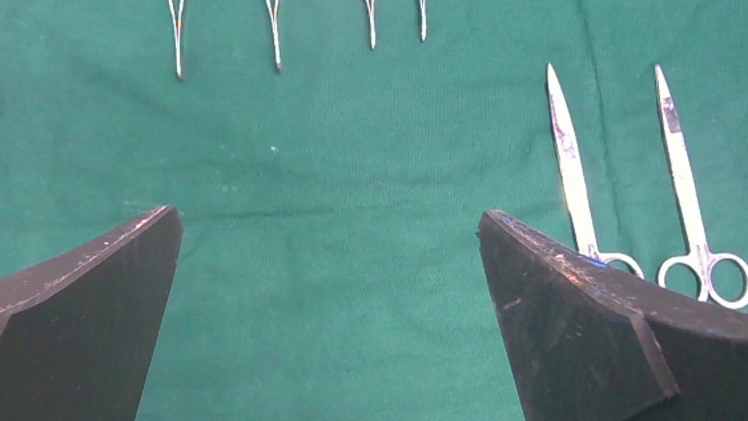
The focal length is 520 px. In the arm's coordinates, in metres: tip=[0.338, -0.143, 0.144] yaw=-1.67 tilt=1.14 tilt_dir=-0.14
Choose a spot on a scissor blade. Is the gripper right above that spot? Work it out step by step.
Scissor blade: at (676, 144)
Where the gripper would land: (310, 256)
Offset right in the picture ≈ 0.204 m
Offset up in the picture ≈ 0.062 m
Picture right, in the arm's axes = (cos(yaw), sin(yaw)) = (cos(-1.67), sin(-1.67)) = (-0.099, -0.995)
Picture up, in the arm's axes = (-sin(yaw), cos(yaw)) = (0.995, -0.099)
Move = offset right × picture right + offset up × picture up = 0.204 × (-0.099, -0.995) + 0.062 × (0.995, -0.099) = (0.041, -0.209) m
Goal = tip + move = (0.338, -0.143) + (0.041, -0.209) = (0.379, -0.352) m
Distance to move = √(0.041² + (-0.209)²) = 0.213 m
Lined up (within 0.02 m)? 0.213 ≥ 0.02, so no
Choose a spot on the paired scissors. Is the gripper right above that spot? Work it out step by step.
Paired scissors: at (699, 260)
Where the gripper would land: (310, 256)
Offset right in the picture ≈ 0.207 m
Offset up in the picture ≈ -0.001 m
Picture right, in the arm's axes = (cos(yaw), sin(yaw)) = (cos(-1.67), sin(-1.67)) = (-0.099, -0.995)
Picture up, in the arm's axes = (-sin(yaw), cos(yaw)) = (0.995, -0.099)
Move = offset right × picture right + offset up × picture up = 0.207 × (-0.099, -0.995) + (-0.001) × (0.995, -0.099) = (-0.021, -0.206) m
Goal = tip + move = (0.338, -0.143) + (-0.021, -0.206) = (0.317, -0.349) m
Distance to move = √((-0.021)² + (-0.206)²) = 0.207 m
Lined up (within 0.02 m)? 0.207 ≥ 0.02, so no
